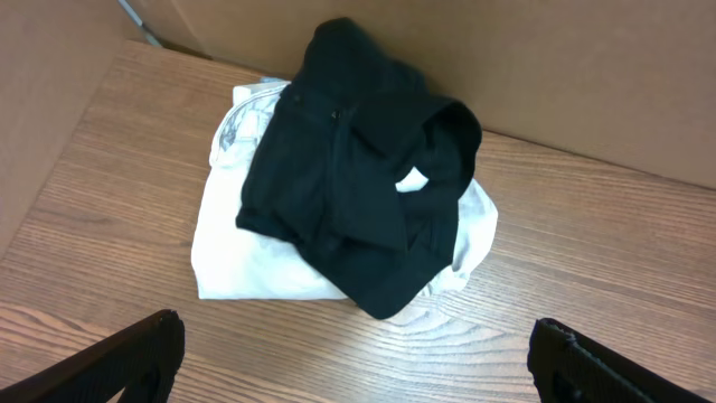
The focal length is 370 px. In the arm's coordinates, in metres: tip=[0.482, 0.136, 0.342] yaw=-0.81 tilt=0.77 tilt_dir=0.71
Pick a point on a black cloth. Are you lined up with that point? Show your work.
Black cloth: at (359, 128)
Going straight down, the gripper lands at: (342, 321)
Offset right in the picture ≈ 0.010 m
Offset up in the picture ≈ 0.170 m
Picture right, in the arm's axes = (cos(yaw), sin(yaw)) = (cos(-0.81), sin(-0.81)) = (0.689, -0.724)
Picture up, in the arm's axes = (-sin(yaw), cos(yaw)) = (0.724, 0.689)
Move = offset right · picture right + offset up · picture up = 0.010 · (0.689, -0.724) + 0.170 · (0.724, 0.689) = (0.130, 0.110) m
New position = tip + move = (0.482, 0.136) + (0.130, 0.110) = (0.612, 0.246) m
Length of the move = √(0.130² + 0.110²) = 0.170 m
Lined up (within 0.02 m)? 0.170 ≥ 0.02, so no
